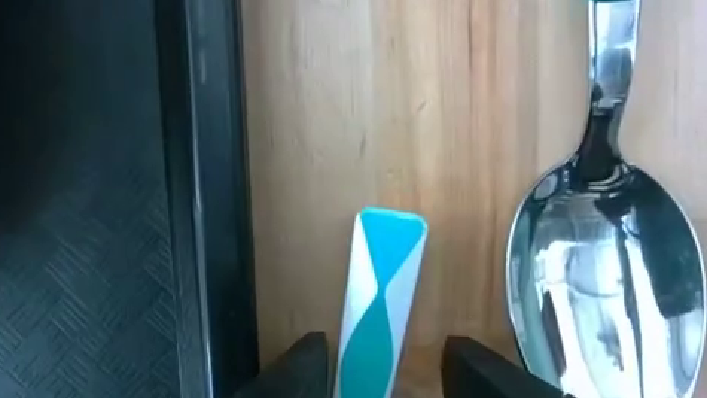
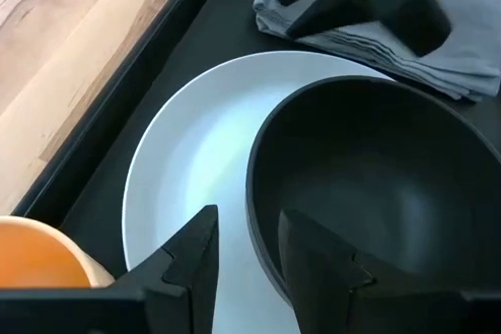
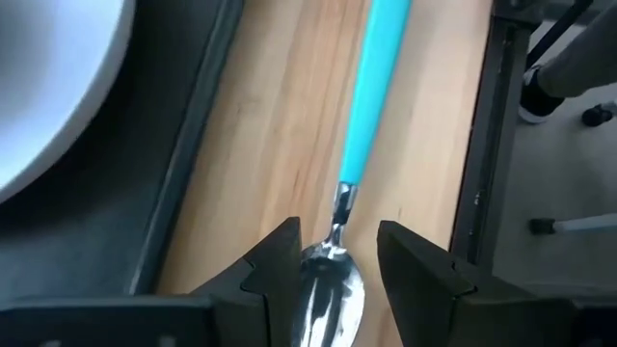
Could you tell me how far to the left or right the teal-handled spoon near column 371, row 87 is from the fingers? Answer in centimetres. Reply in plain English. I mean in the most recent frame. To be in line with the teal-handled spoon near column 371, row 87, the fingertips should slide 1.8 cm to the right.
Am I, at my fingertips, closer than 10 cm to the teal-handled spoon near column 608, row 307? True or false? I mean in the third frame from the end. true
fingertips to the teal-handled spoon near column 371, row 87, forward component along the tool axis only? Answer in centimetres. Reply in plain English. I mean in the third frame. Moving straight along its axis, the tool tip reaches the level of the teal-handled spoon near column 371, row 87 after 5.7 cm.
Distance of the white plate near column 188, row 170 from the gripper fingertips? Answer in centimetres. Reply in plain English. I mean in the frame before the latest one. The gap from the gripper tips to the white plate near column 188, row 170 is around 13.0 cm.
